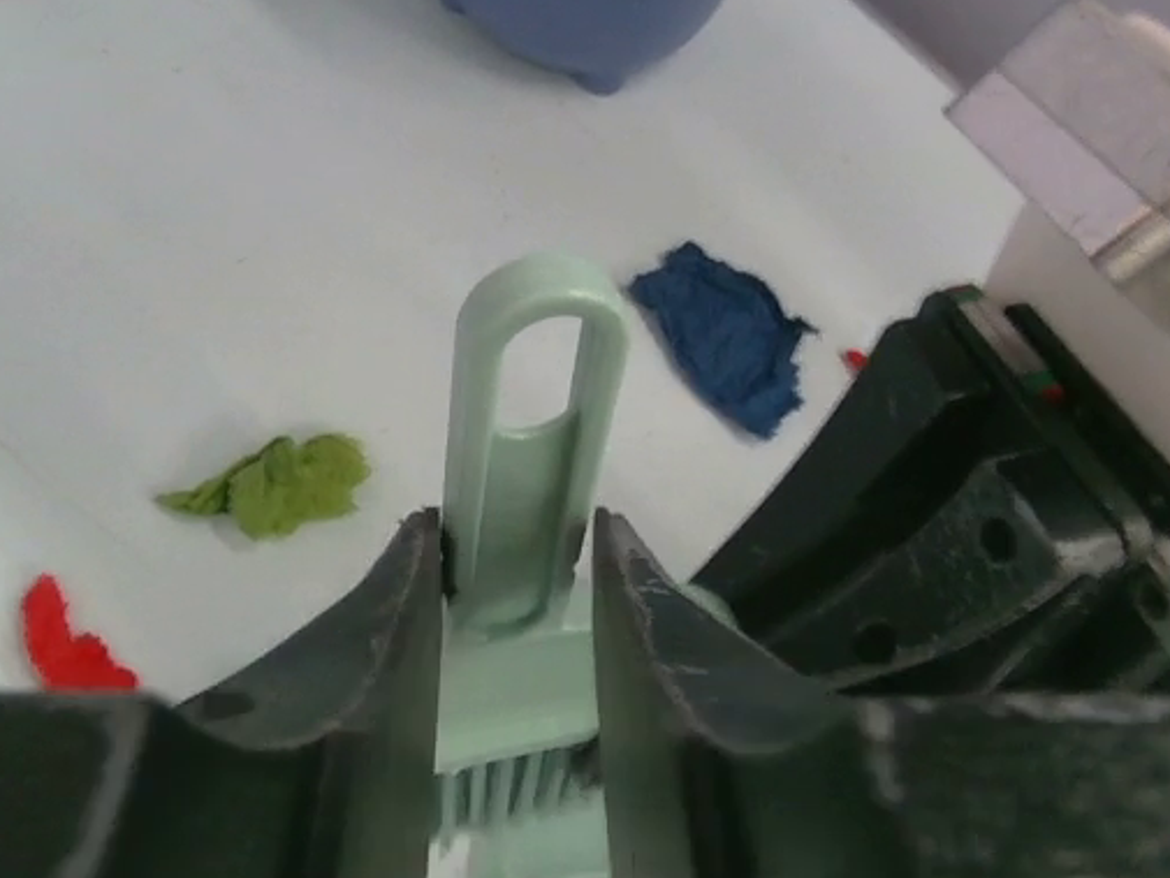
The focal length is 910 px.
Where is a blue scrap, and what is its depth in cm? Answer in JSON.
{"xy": [726, 327], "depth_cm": 55.7}
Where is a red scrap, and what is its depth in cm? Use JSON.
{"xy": [72, 661], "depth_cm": 41.1}
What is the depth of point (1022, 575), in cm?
14.6
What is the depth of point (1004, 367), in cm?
16.5
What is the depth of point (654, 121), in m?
0.617
